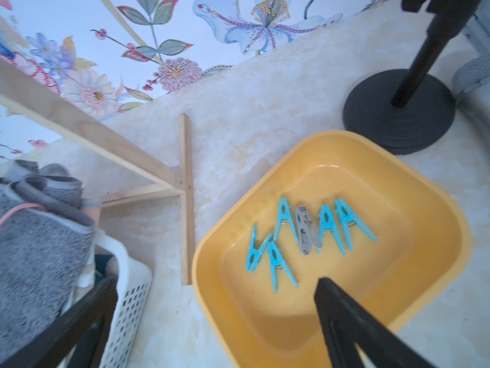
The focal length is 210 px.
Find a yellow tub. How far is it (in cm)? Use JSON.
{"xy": [394, 272], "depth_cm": 21.9}
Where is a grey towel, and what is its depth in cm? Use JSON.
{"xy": [32, 256], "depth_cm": 22.2}
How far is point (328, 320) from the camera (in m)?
0.087
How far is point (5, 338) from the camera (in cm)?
21.4
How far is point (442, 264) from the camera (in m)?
0.173
